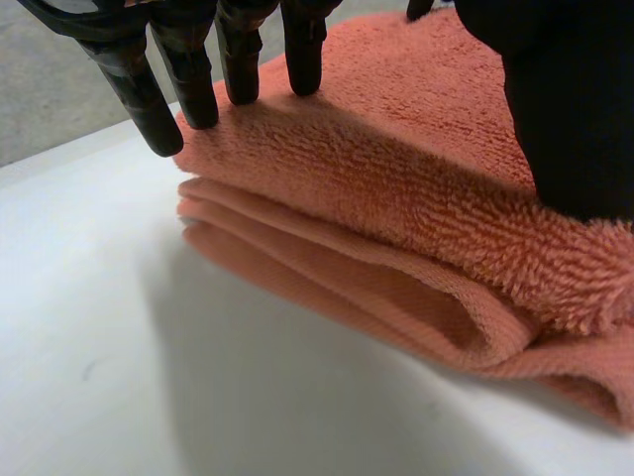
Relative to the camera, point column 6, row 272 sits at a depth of thirty-three centimetres.
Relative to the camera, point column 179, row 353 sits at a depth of twenty-five centimetres.
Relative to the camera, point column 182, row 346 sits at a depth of twenty-five centimetres.
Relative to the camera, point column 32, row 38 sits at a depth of forty-eight centimetres.
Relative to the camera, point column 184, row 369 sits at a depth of twenty-four centimetres.
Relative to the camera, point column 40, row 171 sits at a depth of forty-seven centimetres.
